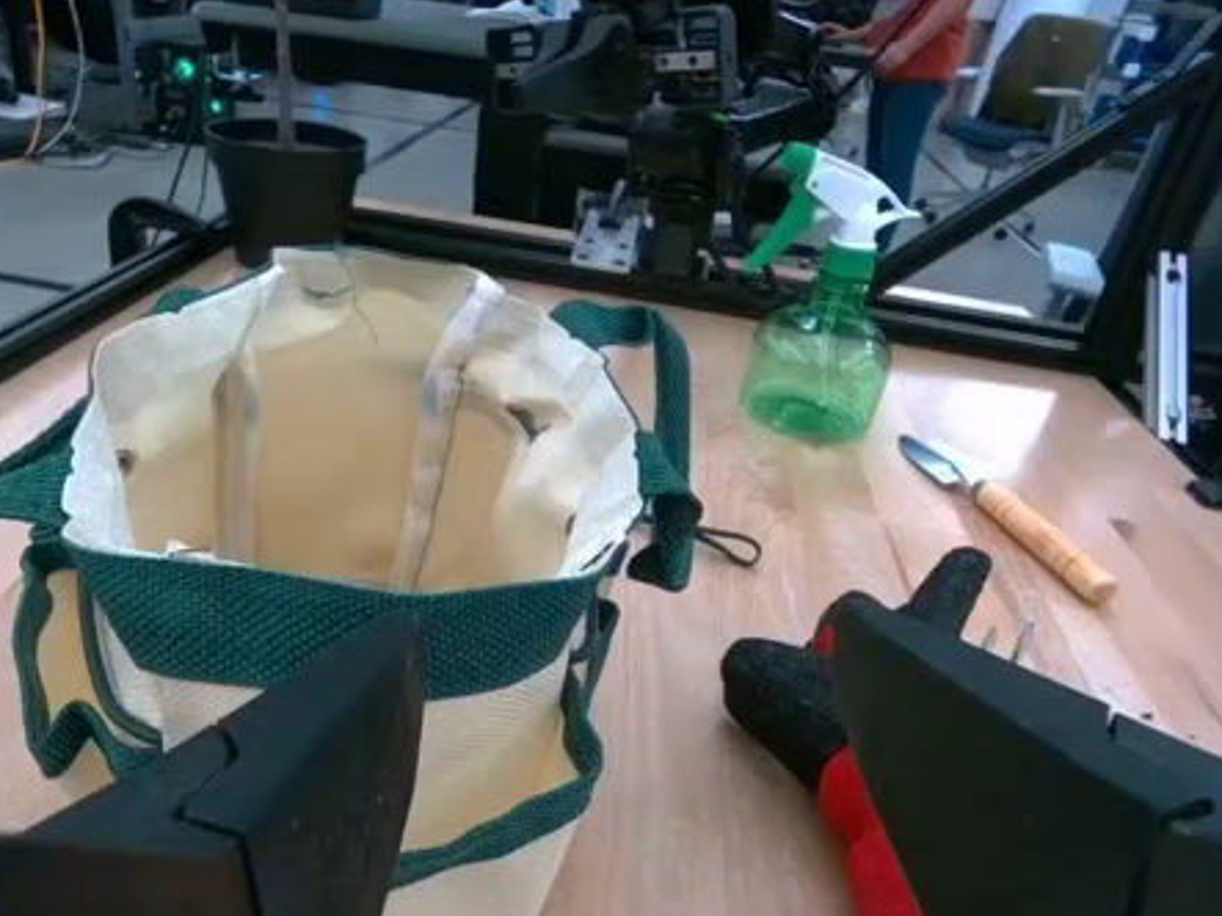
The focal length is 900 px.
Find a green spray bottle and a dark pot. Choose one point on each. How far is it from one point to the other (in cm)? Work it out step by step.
Green spray bottle: at (817, 371), depth ≈ 54.9 cm
Dark pot: at (285, 186), depth ≈ 66.0 cm
Gap in the image plane ≈ 39.0 cm
Depth gap = 66.0 - 54.9 = 11.1 cm
Total distance = √(gap in the image plane² + depth gap²) = √(39.0² + 11.1²) = 40.5 cm
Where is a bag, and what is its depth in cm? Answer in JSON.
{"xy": [351, 448], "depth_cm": 31.9}
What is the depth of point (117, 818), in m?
0.060
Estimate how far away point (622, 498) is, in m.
0.190
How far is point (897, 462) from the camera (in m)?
0.547
